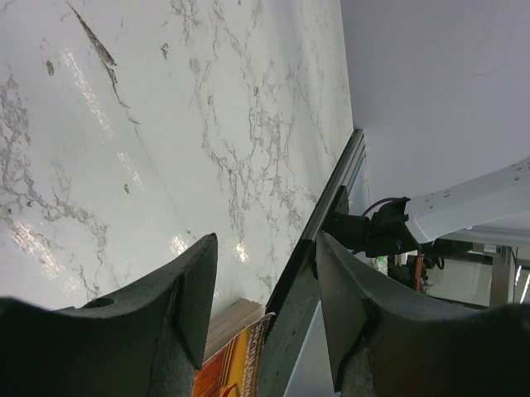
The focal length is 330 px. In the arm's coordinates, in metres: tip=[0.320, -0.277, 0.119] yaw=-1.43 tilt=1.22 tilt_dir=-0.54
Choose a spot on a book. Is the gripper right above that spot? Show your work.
Book: at (236, 332)
Where the gripper would land: (115, 225)
Offset right in the picture ≈ 0.099 m
Offset up in the picture ≈ -0.107 m
Picture right, in the arm's axes = (cos(yaw), sin(yaw)) = (cos(-1.43), sin(-1.43)) = (0.140, -0.990)
Picture up, in the arm's axes = (-sin(yaw), cos(yaw)) = (0.990, 0.140)
Move = offset right * picture right + offset up * picture up = 0.099 * (0.140, -0.990) + (-0.107) * (0.990, 0.140) = (-0.092, -0.113) m
Target = tip + move = (0.320, -0.277) + (-0.092, -0.113) = (0.228, -0.390) m
Distance to move = sqrt((-0.092)^2 + (-0.113)^2) = 0.146 m
Lined up (within 0.02 m)? 0.146 >= 0.02, so no
